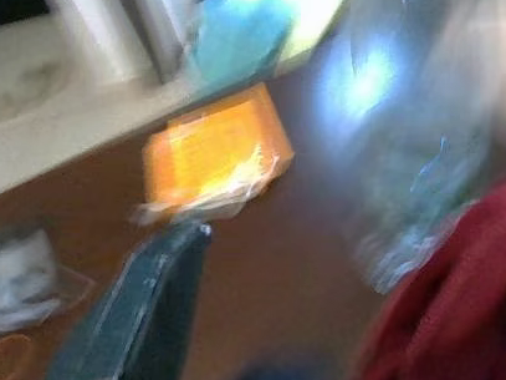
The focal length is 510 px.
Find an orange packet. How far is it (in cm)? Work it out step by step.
Location: (214, 141)
Edge pixels: (144, 190), (284, 132)
Size in the image = √((284 − 144)² + (190 − 132)²) = 152 px
Physical size ≈ 15.8 cm
Depth = focal length × physical size ÷ size in the image = 510 × 15.8 ÷ 152 = 53.0 cm
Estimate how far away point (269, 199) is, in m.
0.490
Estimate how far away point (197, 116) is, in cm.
60.5
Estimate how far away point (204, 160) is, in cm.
54.0
